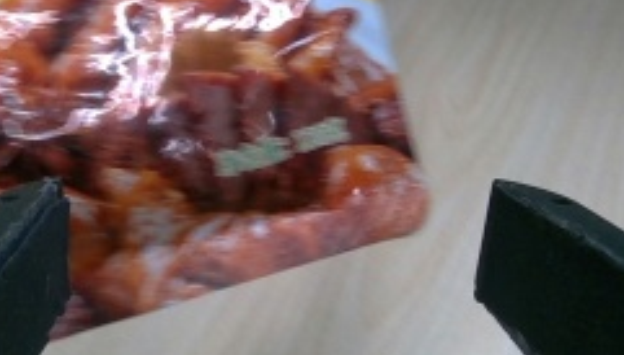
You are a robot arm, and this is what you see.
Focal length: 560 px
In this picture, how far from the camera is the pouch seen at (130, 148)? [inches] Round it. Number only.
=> 6
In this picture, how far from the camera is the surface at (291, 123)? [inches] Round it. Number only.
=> 7
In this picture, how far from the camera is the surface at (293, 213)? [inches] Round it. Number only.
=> 7
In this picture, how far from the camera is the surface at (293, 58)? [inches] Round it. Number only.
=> 7
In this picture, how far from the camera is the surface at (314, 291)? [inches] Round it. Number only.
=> 7
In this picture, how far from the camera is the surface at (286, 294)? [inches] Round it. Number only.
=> 6
